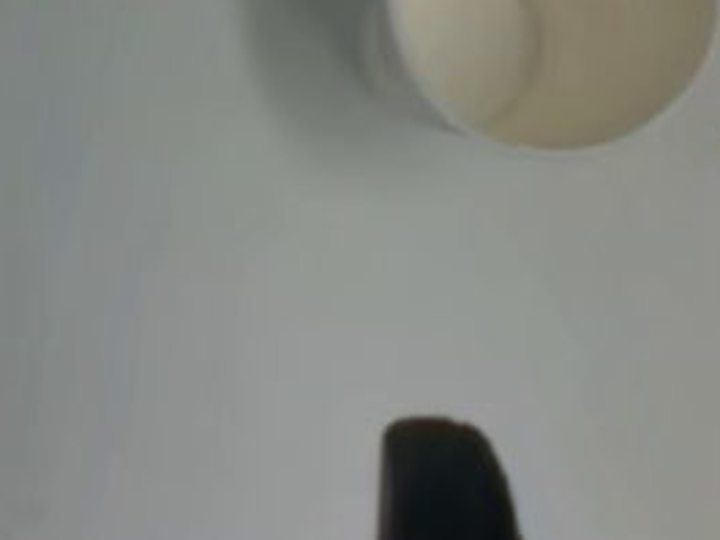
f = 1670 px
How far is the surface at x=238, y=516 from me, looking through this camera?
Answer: 0.547 m
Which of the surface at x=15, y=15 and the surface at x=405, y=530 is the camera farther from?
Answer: the surface at x=15, y=15
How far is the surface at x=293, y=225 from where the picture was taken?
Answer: 0.549 m
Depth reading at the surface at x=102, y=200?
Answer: 0.538 m
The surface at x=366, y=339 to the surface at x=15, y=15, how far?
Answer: 0.157 m
